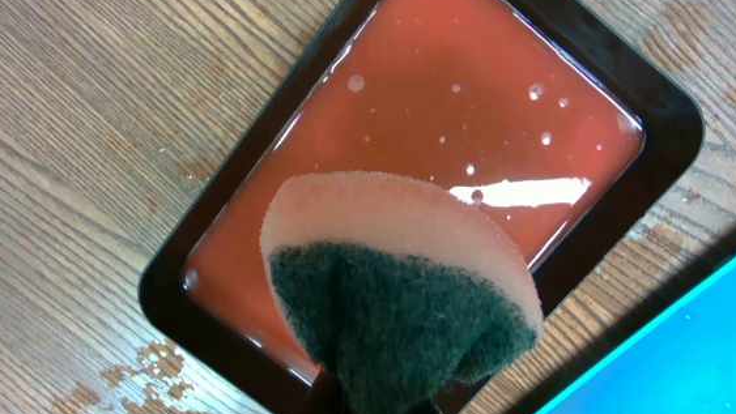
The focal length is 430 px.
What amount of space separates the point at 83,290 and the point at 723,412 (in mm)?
423

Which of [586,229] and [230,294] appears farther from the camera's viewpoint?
[230,294]

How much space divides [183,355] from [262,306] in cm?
6.7

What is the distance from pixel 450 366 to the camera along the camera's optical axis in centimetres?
7.1

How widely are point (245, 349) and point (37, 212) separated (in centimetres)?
15.9

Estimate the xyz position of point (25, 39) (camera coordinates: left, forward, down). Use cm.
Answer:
(20.5, 25.5, -10.0)

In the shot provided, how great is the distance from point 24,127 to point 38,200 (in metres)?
0.05

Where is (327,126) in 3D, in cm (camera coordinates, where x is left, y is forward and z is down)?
(2.4, 25.1, -4.7)

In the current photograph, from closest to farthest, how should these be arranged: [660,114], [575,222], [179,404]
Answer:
1. [660,114]
2. [575,222]
3. [179,404]

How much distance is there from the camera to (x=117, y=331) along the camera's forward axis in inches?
10.91

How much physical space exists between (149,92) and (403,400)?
25.6 centimetres

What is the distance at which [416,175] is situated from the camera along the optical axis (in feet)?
0.83

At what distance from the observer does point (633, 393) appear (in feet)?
0.88

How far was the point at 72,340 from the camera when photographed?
10.97 inches

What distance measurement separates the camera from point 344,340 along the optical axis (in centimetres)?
7.0

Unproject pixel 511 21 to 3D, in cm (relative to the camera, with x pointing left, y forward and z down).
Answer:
(-8.1, 24.1, -10.4)

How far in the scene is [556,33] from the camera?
23.4cm

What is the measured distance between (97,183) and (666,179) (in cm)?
32.7

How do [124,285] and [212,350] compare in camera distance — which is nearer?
[212,350]

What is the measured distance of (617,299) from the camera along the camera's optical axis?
26.4 centimetres

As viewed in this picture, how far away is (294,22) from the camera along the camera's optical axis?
250 mm

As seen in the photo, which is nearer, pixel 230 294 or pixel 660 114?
pixel 660 114

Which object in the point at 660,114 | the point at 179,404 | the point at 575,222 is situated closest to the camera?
the point at 660,114
